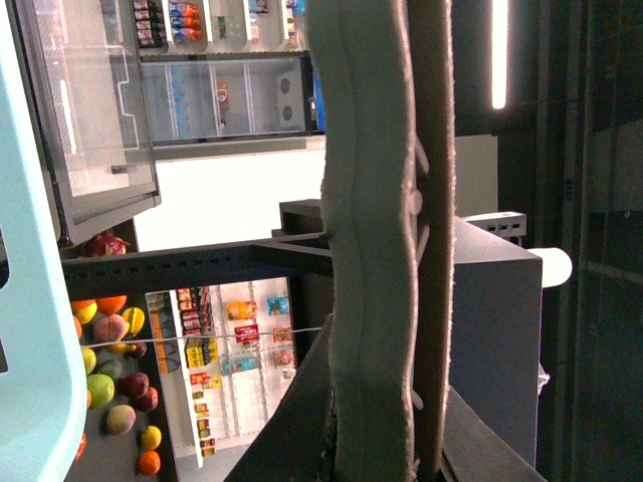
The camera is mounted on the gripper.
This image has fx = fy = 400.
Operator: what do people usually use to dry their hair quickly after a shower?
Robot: a hair dryer
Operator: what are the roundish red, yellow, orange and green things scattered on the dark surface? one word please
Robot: fruit
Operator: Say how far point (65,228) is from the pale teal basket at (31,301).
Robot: 54.4 centimetres
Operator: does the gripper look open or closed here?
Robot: it looks closed, with its two dark fingers pressed together.
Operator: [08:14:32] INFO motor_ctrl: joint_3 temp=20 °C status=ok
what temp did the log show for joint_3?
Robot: 20 °c
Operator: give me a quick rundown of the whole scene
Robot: it looks like a small shop seen sideways, with colourful goods on white shelves and loose produce spread on a dark surface. a big dark grey gripper blocks the middle of the view, and a pale teal object with rounded edges sits at the left. the right side is mostly dark, with a bright strip light near the top.
